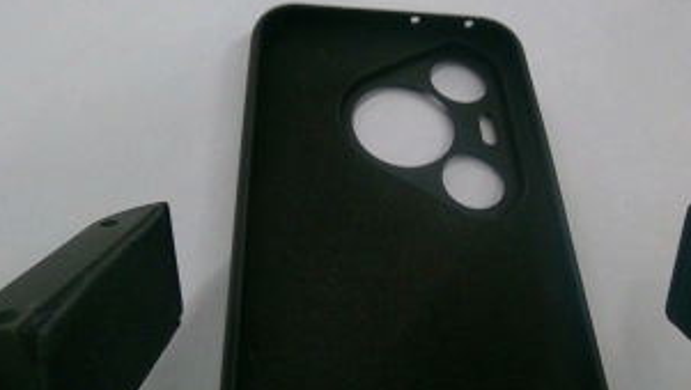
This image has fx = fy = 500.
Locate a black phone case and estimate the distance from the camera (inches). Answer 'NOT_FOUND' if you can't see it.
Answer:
(405, 283), 4.5 inches
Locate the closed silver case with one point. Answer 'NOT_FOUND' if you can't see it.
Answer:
NOT_FOUND
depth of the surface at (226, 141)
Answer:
approximately 5.3 inches
